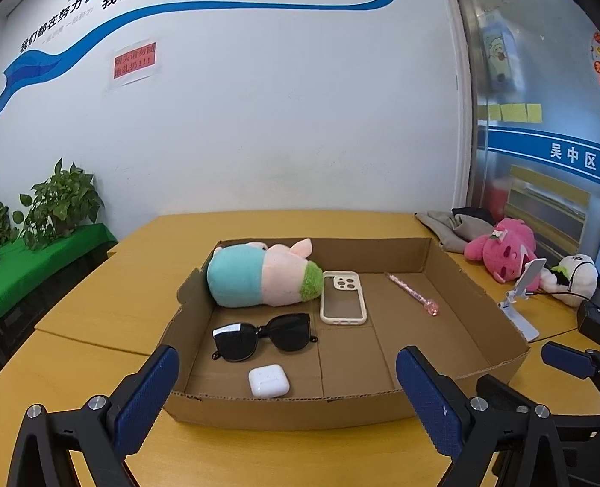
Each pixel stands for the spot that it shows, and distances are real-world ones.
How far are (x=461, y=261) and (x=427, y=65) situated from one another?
83.7 cm

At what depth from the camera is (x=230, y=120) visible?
0.92m

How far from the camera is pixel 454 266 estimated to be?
1.396 feet

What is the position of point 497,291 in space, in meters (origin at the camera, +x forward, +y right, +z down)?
(0.486, 0.472, 0.098)

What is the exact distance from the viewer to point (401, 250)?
1.762ft

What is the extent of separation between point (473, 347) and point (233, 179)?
97.0 cm

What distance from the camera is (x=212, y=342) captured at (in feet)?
1.15

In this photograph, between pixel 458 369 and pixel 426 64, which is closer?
pixel 458 369

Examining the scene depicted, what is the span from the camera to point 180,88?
33.88 inches

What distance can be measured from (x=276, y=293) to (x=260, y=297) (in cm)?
2.8

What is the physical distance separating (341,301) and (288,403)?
273mm

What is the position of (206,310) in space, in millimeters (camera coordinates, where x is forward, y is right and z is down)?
(395, -151, 107)

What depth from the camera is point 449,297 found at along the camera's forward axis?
1.420 feet

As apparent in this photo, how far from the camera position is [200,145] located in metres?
0.96

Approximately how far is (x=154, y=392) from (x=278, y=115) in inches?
39.84

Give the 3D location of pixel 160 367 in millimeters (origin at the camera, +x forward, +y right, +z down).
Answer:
(80, -52, 46)

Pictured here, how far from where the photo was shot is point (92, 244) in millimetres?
982

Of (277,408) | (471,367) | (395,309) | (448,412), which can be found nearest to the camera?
(448,412)

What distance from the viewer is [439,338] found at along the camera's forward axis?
0.35 meters

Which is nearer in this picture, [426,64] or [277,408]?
[277,408]

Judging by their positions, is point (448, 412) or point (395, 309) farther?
point (395, 309)

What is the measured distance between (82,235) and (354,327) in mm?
1237

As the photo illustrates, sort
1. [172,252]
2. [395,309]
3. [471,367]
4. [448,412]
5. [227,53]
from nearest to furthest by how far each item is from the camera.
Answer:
[448,412]
[471,367]
[395,309]
[172,252]
[227,53]
